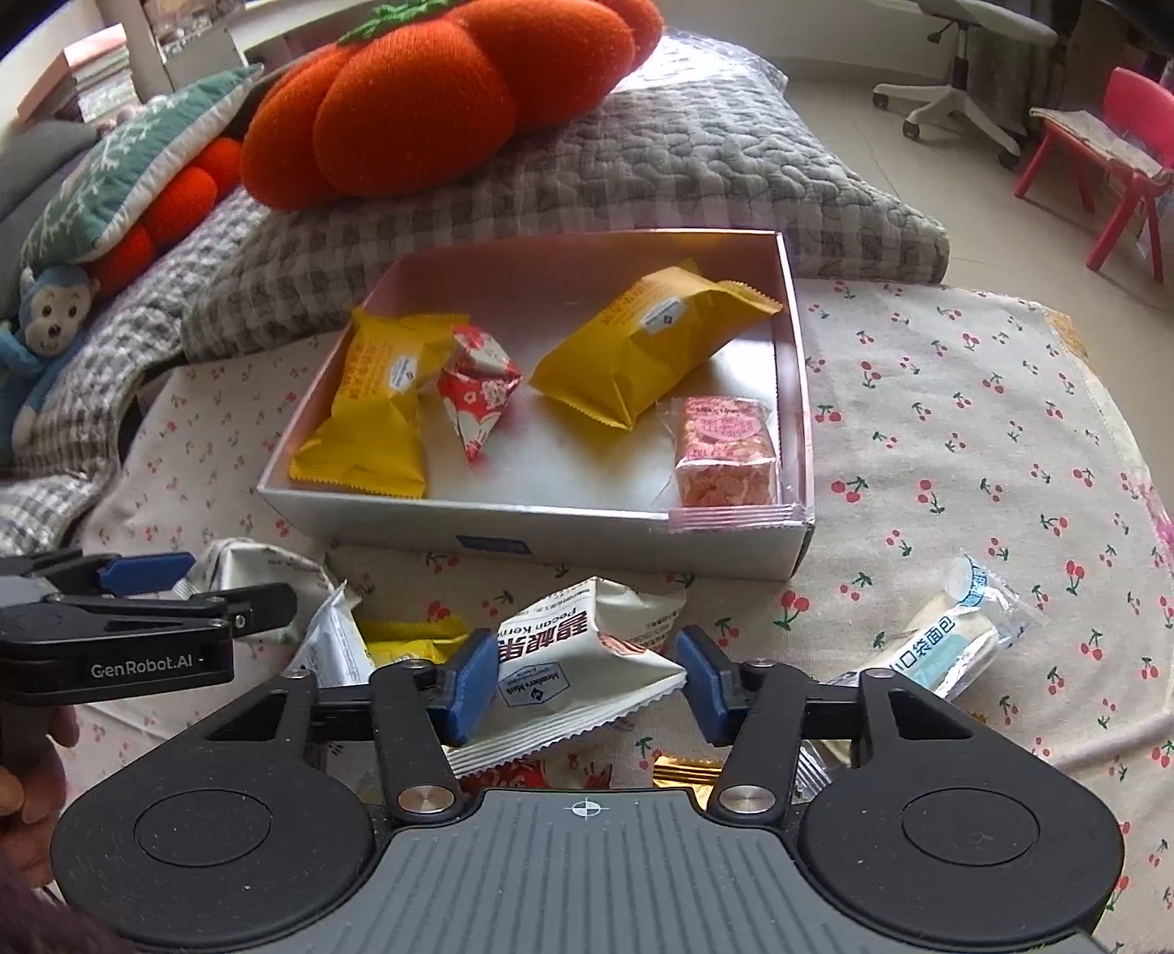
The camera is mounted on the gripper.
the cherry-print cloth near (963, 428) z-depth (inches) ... 9.3
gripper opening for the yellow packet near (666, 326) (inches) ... 2.0
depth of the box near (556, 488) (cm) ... 26.1
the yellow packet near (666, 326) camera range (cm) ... 24.8
